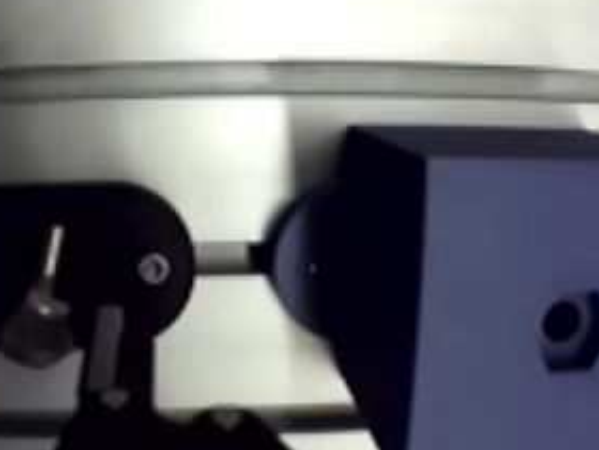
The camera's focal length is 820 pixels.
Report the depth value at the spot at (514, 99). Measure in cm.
23.4 centimetres
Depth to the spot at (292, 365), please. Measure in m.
0.238 metres
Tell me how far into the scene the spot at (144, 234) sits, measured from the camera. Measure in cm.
21.4 centimetres
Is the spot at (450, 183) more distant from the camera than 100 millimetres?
yes
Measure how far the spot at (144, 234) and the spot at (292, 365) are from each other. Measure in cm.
5.9 centimetres
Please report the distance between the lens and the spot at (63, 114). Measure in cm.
21.3 centimetres
